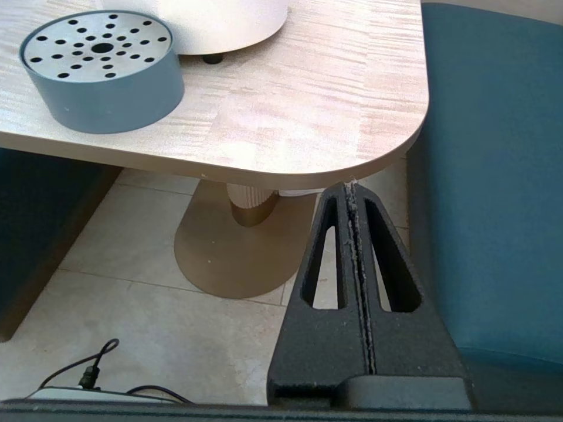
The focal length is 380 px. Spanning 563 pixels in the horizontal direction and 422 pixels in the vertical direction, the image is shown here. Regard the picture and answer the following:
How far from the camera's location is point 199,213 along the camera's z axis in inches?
46.73

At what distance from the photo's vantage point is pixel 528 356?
1.715 feet

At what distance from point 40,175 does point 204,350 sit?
55.9 cm

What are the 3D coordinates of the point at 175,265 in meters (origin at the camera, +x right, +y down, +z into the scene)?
(-0.292, 0.151, 1.073)

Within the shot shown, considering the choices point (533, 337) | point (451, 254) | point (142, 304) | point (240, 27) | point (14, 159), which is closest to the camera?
point (240, 27)

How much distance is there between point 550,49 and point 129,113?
123.0 centimetres

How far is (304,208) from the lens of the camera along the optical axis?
119.7cm

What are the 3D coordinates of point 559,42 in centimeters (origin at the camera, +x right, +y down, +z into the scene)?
(84.8, -51.6, 106.7)

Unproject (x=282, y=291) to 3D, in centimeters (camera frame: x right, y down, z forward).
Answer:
(0.6, 21.8, 102.0)

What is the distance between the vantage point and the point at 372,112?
1.176 ft

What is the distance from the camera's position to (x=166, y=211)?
1.185m

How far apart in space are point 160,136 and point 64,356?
0.825 m

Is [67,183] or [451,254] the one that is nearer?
[451,254]

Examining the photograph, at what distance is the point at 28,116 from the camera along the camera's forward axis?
0.351 metres

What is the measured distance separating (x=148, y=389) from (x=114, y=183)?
660 millimetres

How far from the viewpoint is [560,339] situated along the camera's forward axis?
20.62 inches

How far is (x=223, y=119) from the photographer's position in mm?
352

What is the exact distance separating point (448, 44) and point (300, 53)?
0.839 metres

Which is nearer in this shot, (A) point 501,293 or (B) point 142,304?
(A) point 501,293

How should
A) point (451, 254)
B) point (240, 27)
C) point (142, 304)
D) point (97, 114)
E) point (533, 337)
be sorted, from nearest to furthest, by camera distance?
point (97, 114)
point (240, 27)
point (533, 337)
point (451, 254)
point (142, 304)

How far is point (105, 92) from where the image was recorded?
1.017ft

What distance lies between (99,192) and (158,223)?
197 mm

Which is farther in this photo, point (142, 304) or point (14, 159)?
point (142, 304)
